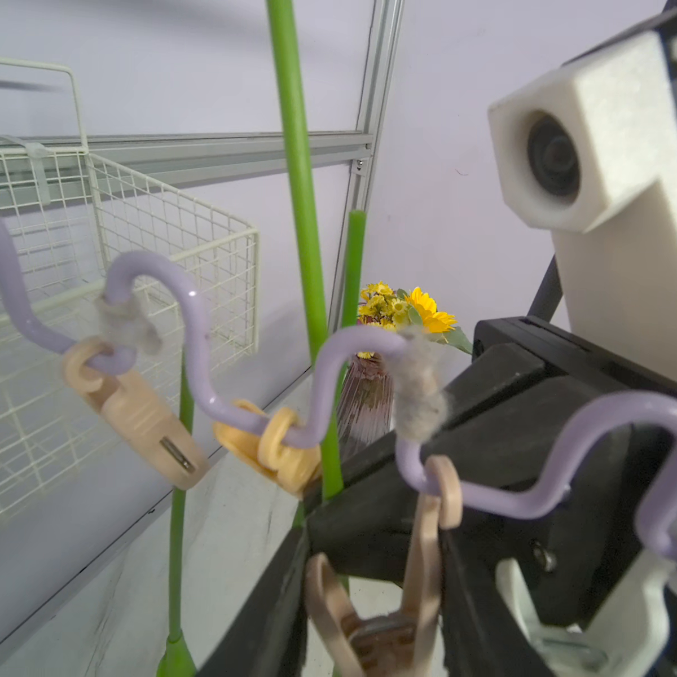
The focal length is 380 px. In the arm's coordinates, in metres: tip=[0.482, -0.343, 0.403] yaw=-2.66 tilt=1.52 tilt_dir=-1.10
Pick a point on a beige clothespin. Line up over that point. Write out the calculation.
Beige clothespin: pixel (422, 528)
Spot straight below the gripper: (378, 548)
Error right in the picture ≈ 0.007 m
Error up in the picture ≈ -0.007 m (measured in the arm's xy plane; from this camera angle, the point appears above the landing spot)
Picture right, in the arm's axes = (cos(yaw), sin(yaw)) = (cos(-2.66), sin(-2.66)) = (-0.886, -0.463)
Picture up, in the arm's axes = (-sin(yaw), cos(yaw)) = (0.463, -0.886)
Move = error right × picture right + error up × picture up = 0.007 × (-0.886, -0.463) + (-0.007) × (0.463, -0.886) = (-0.009, 0.003) m
New position = tip + move = (0.482, -0.343) + (-0.009, 0.003) = (0.473, -0.340) m
Length of the move = √((-0.009)² + 0.003²) = 0.009 m
Lined up to begin with (within 0.02 m)? 0.009 < 0.02, so yes
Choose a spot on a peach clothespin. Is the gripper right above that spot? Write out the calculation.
Peach clothespin: pixel (422, 562)
Spot straight below the gripper: (378, 548)
Error right in the picture ≈ 0.007 m
Error up in the picture ≈ -0.010 m
Picture right, in the arm's axes = (cos(yaw), sin(yaw)) = (cos(-2.66), sin(-2.66)) = (-0.886, -0.463)
Picture up, in the arm's axes = (-sin(yaw), cos(yaw)) = (0.463, -0.886)
Move = error right × picture right + error up × picture up = 0.007 × (-0.886, -0.463) + (-0.010) × (0.463, -0.886) = (-0.011, 0.006) m
New position = tip + move = (0.482, -0.343) + (-0.011, 0.006) = (0.471, -0.337) m
Length of the move = √((-0.011)² + 0.006²) = 0.013 m
Lined up (within 0.02 m)? 0.013 < 0.02, so yes
